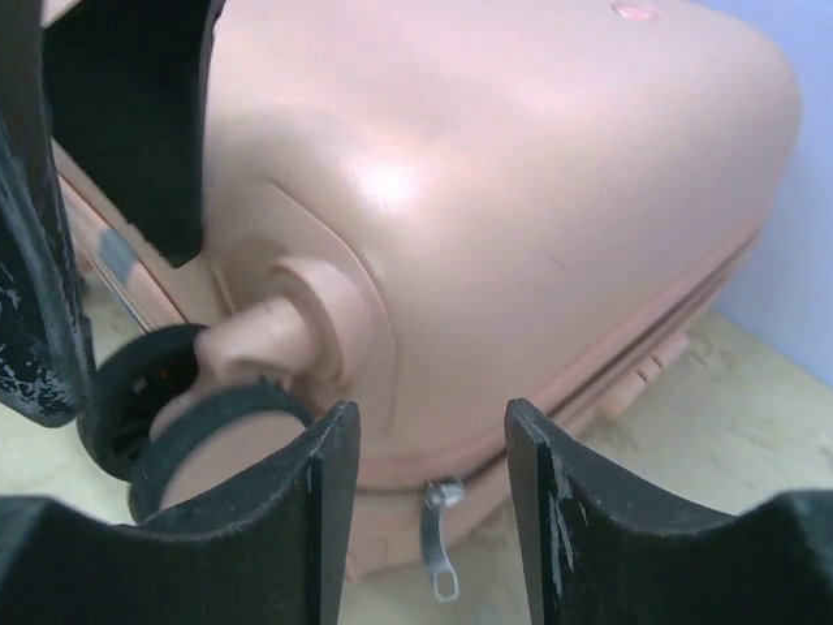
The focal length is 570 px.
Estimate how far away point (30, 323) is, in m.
0.11
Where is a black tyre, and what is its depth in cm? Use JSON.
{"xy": [240, 402], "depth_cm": 15.7}
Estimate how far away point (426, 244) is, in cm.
18.8
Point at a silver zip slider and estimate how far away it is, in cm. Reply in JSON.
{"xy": [443, 498], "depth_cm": 22.9}
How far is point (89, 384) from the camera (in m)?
0.12
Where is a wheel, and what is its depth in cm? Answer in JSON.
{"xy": [147, 371], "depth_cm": 16.3}
